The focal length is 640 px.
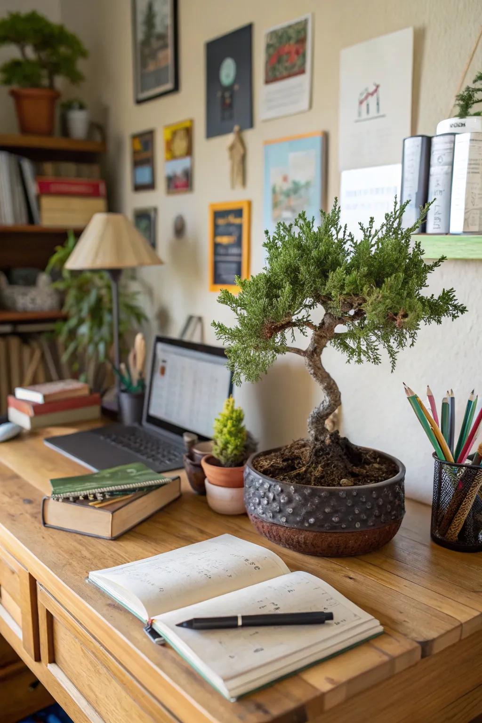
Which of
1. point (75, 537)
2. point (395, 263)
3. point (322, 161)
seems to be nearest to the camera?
point (395, 263)

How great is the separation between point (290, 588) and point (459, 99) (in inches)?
32.8

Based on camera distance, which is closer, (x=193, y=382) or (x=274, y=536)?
(x=274, y=536)

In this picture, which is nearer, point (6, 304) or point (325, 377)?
point (325, 377)

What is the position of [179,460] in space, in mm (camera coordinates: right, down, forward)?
(-147, 235, 1525)

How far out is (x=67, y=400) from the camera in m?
1.85

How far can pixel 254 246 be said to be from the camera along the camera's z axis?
5.42 feet

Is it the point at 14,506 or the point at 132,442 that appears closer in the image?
the point at 14,506

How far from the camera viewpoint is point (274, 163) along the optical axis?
1.55 m

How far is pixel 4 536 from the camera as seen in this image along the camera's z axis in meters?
1.15

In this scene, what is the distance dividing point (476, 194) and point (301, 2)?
0.71 m

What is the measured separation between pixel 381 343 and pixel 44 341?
159cm

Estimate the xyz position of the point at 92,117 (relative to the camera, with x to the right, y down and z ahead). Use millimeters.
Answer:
(-537, -884, 2334)

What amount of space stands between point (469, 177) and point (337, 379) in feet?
1.85

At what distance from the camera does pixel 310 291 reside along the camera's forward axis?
3.20 ft

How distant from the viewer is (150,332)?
216cm

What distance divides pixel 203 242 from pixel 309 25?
641mm

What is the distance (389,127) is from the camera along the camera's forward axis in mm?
1264

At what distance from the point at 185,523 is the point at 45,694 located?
752 millimetres

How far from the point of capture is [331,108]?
4.59 ft

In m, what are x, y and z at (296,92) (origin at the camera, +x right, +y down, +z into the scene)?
(0.13, -0.62, 1.48)

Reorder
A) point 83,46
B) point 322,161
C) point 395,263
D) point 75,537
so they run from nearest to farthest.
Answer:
point 395,263, point 75,537, point 322,161, point 83,46

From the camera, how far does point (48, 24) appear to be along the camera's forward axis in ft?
6.64
